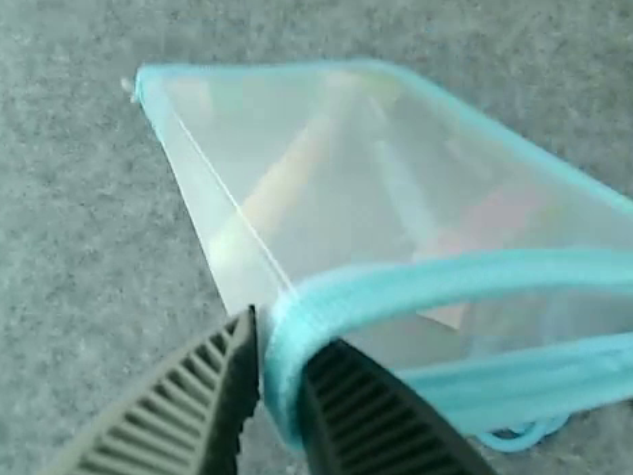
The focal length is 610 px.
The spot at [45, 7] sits 10 inches from the camera.
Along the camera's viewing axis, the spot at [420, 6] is 10 inches out.
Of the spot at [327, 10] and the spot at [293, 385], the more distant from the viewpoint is the spot at [327, 10].
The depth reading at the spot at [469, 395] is 5 inches.
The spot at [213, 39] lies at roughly 10 inches from the camera.
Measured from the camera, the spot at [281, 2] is 10 inches away.
